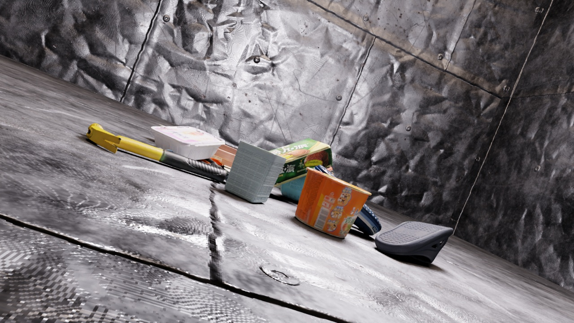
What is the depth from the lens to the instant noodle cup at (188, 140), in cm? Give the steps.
Edges: (151, 128), (216, 151)
Physical size across the line of sight ≈ 18.6 cm
Size in pixels = √((216 - 151)² + (151 - 128)²) = 69 px
Focal length ≈ 410 px
Depth = focal length · physical size / size in pixels = 410 · 18.6 / 69 = 110.5 cm
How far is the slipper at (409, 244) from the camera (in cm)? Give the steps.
Edges: (377, 234), (443, 247)
Physical size across the line of sight ≈ 16.1 cm
Size in pixels = √((443 - 377)² + (247 - 234)²) = 67 px
Depth = focal length · physical size / size in pixels = 410 · 16.1 / 67 = 98.5 cm
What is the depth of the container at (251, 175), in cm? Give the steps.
Edges: (263, 148), (243, 199)
Physical size across the line of sight ≈ 11.7 cm
Size in pixels = √((263 - 243)² + (199 - 148)²) = 55 px
Depth = focal length · physical size / size in pixels = 410 · 11.7 / 55 = 87.2 cm
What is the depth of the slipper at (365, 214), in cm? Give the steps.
Edges: (316, 165), (377, 233)
Physical size across the line of sight ≈ 22.7 cm
Size in pixels = √((377 - 316)² + (233 - 165)²) = 91 px
Depth = focal length · physical size / size in pixels = 410 · 22.7 / 91 = 102.3 cm
